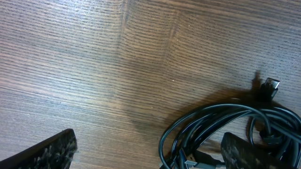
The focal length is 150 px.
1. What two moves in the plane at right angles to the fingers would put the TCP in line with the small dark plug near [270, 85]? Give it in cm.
right by 9.6; up by 1.9
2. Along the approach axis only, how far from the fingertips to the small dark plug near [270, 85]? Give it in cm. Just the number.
3.7
